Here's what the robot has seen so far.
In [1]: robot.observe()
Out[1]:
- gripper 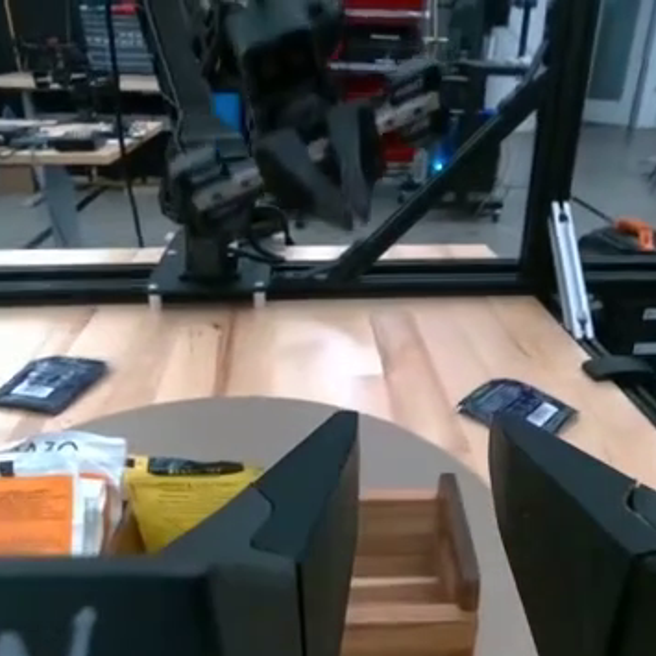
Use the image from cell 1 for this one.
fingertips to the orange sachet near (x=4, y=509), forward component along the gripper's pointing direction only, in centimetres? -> 11.8
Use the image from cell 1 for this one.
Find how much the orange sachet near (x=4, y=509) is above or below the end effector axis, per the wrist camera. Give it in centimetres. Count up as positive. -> -10.1
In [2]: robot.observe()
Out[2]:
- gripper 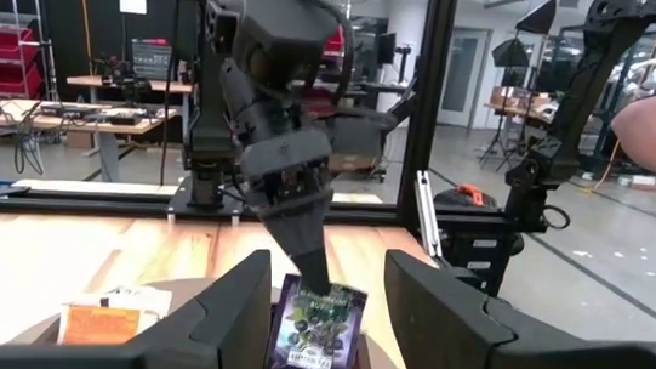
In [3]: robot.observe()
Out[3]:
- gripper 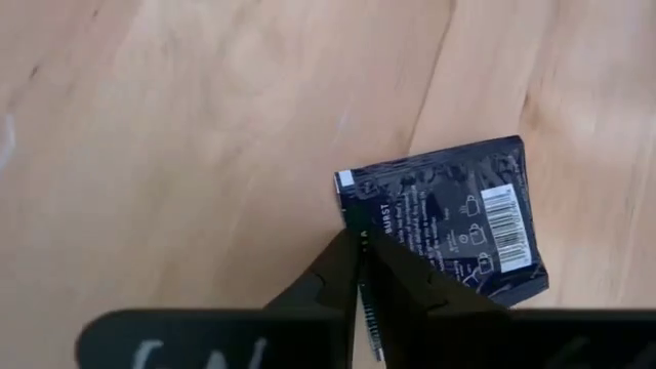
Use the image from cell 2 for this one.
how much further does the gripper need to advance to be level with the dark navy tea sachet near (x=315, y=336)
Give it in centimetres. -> 15.2
